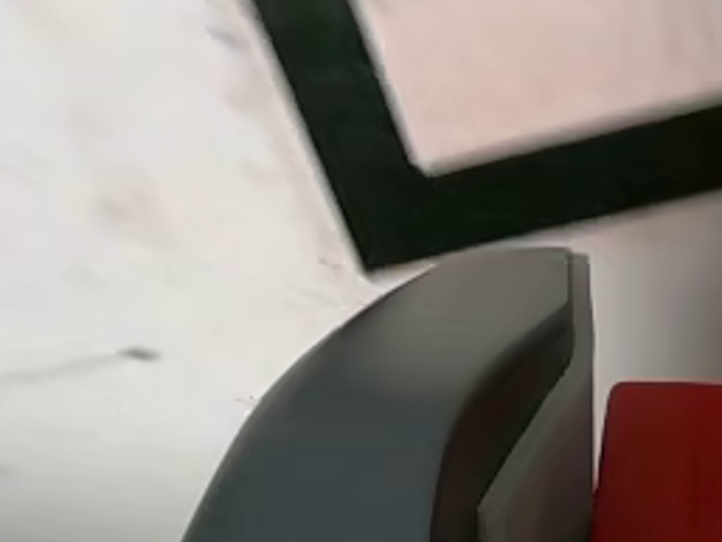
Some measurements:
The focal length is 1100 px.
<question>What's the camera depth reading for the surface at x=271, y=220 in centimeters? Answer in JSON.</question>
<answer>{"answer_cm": 21.7}</answer>
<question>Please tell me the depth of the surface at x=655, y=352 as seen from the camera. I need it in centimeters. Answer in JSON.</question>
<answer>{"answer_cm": 20.9}</answer>
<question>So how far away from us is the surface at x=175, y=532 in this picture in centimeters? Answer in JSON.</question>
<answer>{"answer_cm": 25.8}</answer>
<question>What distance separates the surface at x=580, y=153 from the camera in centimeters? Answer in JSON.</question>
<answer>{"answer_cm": 19.5}</answer>
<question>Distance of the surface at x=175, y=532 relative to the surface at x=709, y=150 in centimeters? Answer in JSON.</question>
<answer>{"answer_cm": 14.9}</answer>
